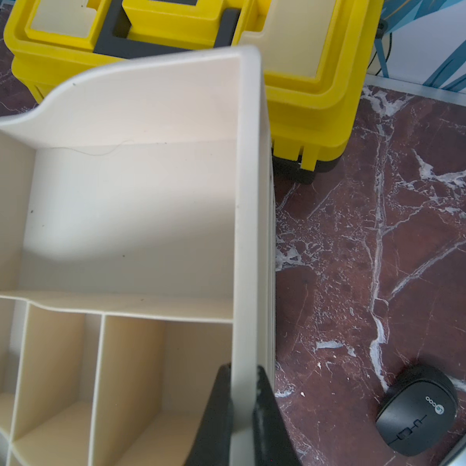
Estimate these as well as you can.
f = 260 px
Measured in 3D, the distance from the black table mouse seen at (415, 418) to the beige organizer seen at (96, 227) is 37.2 cm.
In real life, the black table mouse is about 9.9 cm long.
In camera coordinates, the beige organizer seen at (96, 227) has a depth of 16.1 cm.
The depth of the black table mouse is 29.3 cm.
